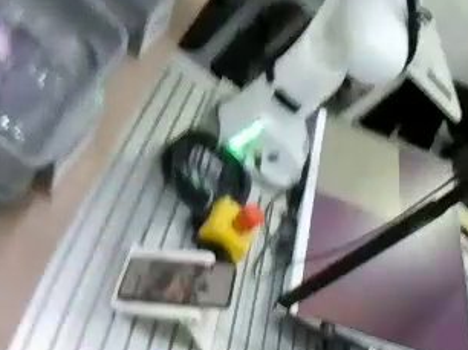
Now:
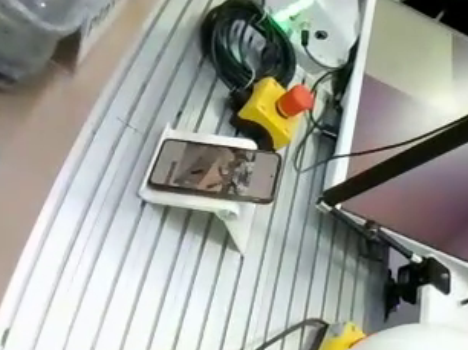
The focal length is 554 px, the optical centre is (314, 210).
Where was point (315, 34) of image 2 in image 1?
[267, 157]
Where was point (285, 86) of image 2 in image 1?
[241, 205]
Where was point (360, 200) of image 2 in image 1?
[316, 300]
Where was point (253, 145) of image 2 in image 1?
[212, 258]
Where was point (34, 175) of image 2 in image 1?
[17, 283]
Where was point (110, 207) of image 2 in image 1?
[84, 317]
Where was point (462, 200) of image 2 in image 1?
[414, 299]
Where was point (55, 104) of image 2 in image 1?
[34, 224]
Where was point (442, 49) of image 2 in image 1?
[390, 163]
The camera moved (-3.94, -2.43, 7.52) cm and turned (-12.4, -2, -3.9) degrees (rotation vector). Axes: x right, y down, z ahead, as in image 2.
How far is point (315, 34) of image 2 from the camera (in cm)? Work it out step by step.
Match in image 1: (267, 157)
Lens distortion: too large to triangulate
Estimated depth ≈ 91.7 cm
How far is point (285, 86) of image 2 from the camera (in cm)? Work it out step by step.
Match in image 1: (241, 205)
Lens distortion: small
With the camera's turn undone = (241, 205) rotated by (12.4, 2, 3.9) degrees = (264, 79)
Shift in x = 264 - 285 = -21 px
Pixels from centre = 264 - 314 = -50 px
Depth = (focal length * move right - pixels from centre * move ahead) / shift = (554 * (-3.94) - (-50) * 7.52) / (-21) = (-2182.76 - (-376)) / (-21) = -1806.76 / (-21) = 86.0 cm
